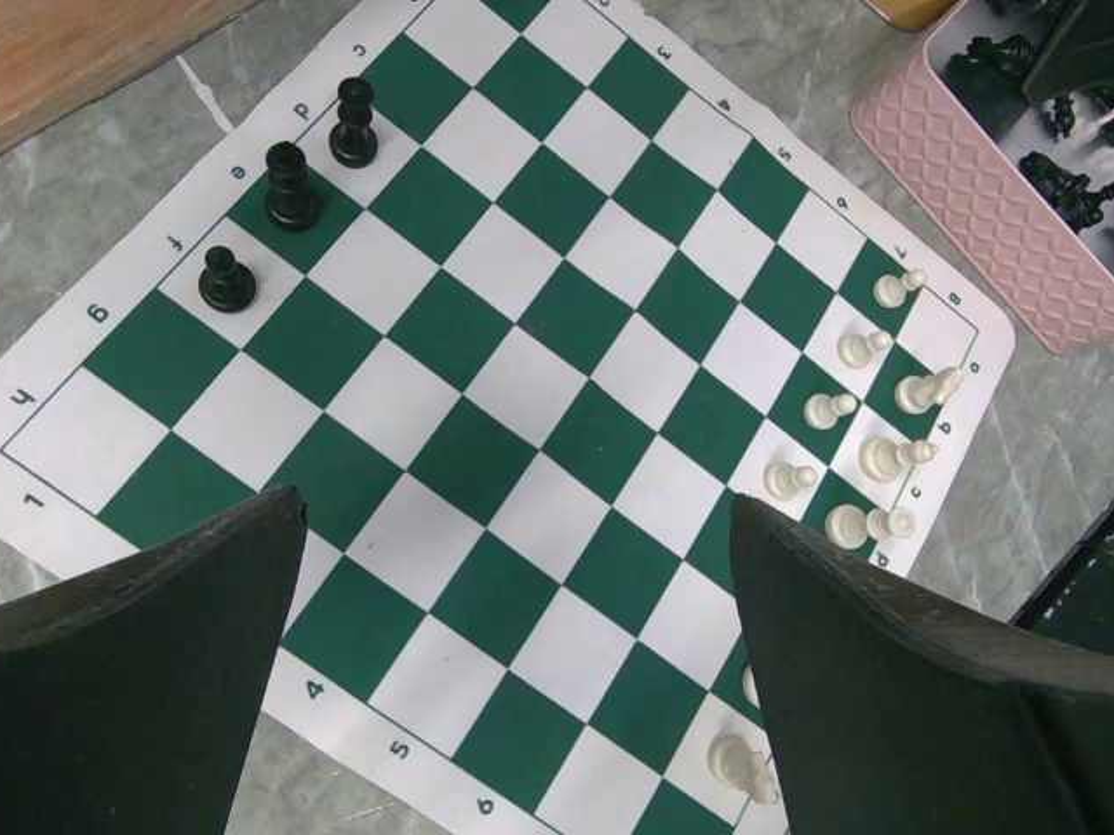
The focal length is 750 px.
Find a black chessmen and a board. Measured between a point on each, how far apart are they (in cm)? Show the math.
Black chessmen: pixel (225, 282), depth: about 26.0 cm
Board: pixel (523, 357), depth: about 30.1 cm
Gap in the image plane: about 10.5 cm
Depth gap = 30.1 - 26.0 = 4.1 cm
Distance = sqrt(gap in the image plane^2 + depth gap^2) = sqrt(10.5^2 + 4.1^2) = 11.3 cm
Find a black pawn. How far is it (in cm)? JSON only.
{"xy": [354, 138], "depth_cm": 28.4}
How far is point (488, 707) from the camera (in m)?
0.27
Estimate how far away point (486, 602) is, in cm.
28.0
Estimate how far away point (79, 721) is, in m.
0.08
